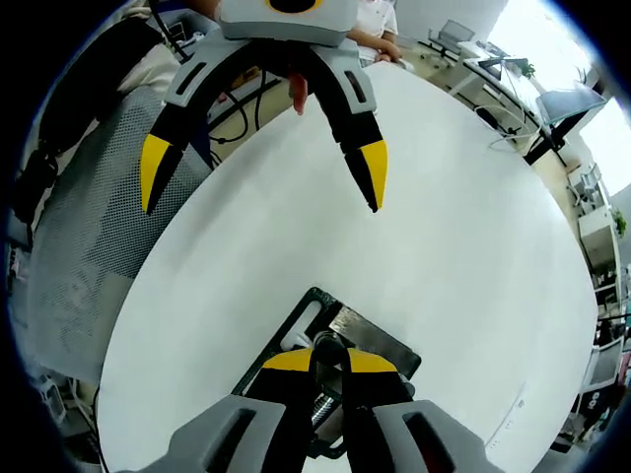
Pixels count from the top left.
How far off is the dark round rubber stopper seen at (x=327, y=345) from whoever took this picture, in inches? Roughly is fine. 5 inches.
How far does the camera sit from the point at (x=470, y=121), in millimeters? 299 millimeters.
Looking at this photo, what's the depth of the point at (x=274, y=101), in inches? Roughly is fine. 48 inches.
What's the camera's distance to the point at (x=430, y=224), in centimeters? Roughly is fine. 22 centimeters.
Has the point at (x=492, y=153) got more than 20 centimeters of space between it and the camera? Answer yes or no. Yes.
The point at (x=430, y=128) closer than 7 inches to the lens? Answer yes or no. No.
